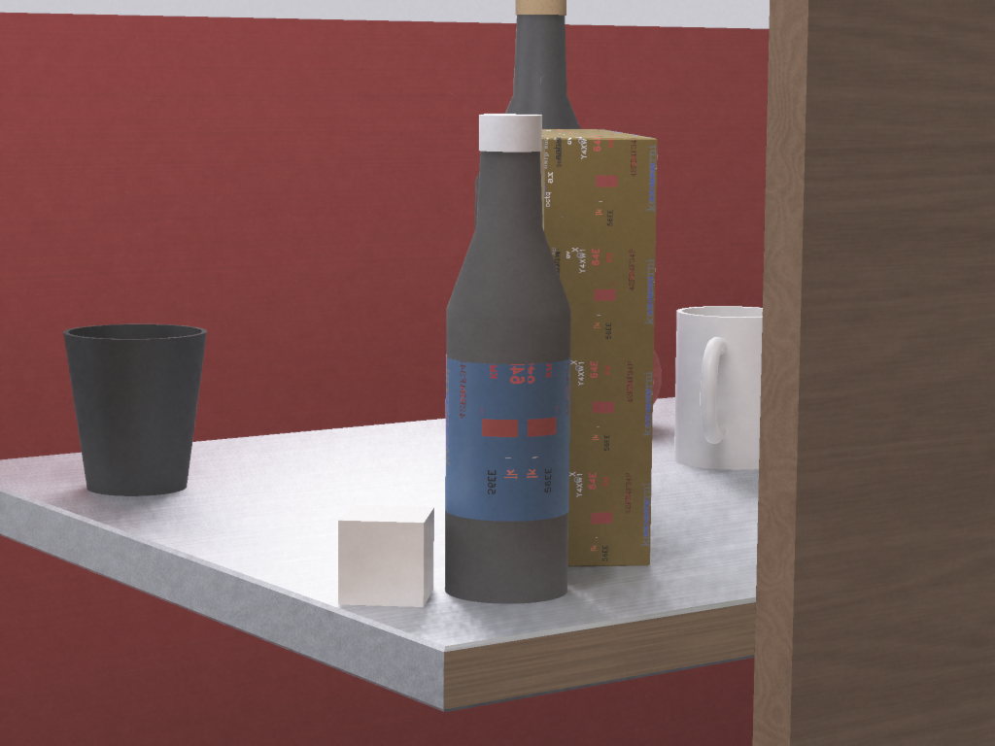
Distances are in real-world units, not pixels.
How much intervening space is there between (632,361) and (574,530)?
0.300ft

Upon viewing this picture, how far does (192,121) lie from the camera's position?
1.86 metres

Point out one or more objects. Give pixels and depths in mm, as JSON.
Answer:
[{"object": "cube", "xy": [386, 556], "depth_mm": 1134}, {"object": "mug", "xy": [718, 387], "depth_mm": 1526}]

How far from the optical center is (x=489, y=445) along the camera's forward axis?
1136 mm

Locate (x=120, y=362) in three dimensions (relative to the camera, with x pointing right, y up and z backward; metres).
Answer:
(-0.219, 0.006, -1.398)

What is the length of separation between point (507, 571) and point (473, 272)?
0.14 metres

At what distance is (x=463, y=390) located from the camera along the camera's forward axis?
114.0cm

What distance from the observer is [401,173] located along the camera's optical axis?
6.475 feet

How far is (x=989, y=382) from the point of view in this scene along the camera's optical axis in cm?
89.8

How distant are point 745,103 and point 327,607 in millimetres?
1142

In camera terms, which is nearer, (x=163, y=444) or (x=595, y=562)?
(x=595, y=562)

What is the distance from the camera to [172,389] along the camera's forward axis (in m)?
1.41

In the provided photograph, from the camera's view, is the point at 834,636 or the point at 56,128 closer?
the point at 834,636

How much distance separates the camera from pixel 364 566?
1.14 m

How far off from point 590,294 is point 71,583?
758 mm

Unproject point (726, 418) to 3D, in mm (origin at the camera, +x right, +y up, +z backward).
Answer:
(145, -29, -1528)

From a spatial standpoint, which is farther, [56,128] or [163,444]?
[56,128]

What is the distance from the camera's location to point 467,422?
114.0 centimetres
